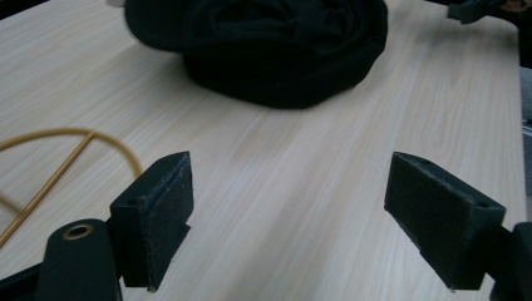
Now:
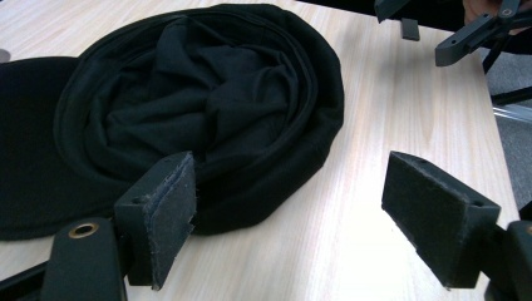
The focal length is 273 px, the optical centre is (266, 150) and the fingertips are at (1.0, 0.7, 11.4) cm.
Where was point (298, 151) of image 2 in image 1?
[348, 57]
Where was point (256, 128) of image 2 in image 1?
[318, 44]
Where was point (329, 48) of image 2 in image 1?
[381, 0]
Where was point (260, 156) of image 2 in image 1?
[320, 52]
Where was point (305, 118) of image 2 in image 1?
[356, 39]
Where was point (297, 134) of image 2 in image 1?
[349, 47]
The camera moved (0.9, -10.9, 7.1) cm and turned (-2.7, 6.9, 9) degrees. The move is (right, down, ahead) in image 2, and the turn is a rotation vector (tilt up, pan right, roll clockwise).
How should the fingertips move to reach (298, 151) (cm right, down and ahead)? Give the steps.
Same point in image 1: (348, 57)
Lens distortion: small
Without the rotation = (348, 57) rotated by (2.7, -6.9, -9) degrees = (298, 36)
Parallax in y = 36 - 151 = -115 px
Pixels from centre = 36 - 150 = -114 px
Depth = (focal length · move down - pixels from centre · move ahead) / parallax = (273 · (-10.9) - (-114) · 7.1) / (-115) = (-2975.7 - (-809.4)) / (-115) = -2166.3 / (-115) = 18.8 cm
Right of the camera = (x - centre x) · depth / focal length = (298 - 266) · 18.8 / 273 = 2.2 cm
Down from the camera = (y - centre y) · depth / focal length = (151 - 150) · 18.8 / 273 = 0.1 cm
From the fingertips = (right, down, depth) - fingertips = (2.2, 0.1, 18.8) - (1.0, 0.7, 11.4) = (1.2, -0.6, 7.4) cm
If I closed now, would that point be between the fingertips? no
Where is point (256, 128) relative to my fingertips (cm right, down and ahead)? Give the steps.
Same point in image 1: (318, 44)
Lens distortion: small
Without the rotation = (318, 44) rotated by (2.7, -6.9, -9) degrees = (267, 26)
Parallax in y = 26 - 128 = -102 px
Pixels from centre = 26 - 150 = -124 px
Depth = (focal length · move down - pixels from centre · move ahead) / parallax = (273 · (-10.9) - (-124) · 7.1) / (-102) = (-2975.7 - (-880.4)) / (-102) = -2095.3 / (-102) = 20.5 cm
Right of the camera = (x - centre x) · depth / focal length = (256 - 266) · 20.5 / 273 = -0.8 cm
Down from the camera = (y - centre y) · depth / focal length = (128 - 150) · 20.5 / 273 = -1.7 cm
From the fingertips = (right, down, depth) - fingertips = (-0.8, -1.7, 20.5) - (1.0, 0.7, 11.4) = (-1.8, -2.4, 9.1) cm
If I closed now, would that point be between the fingertips? no
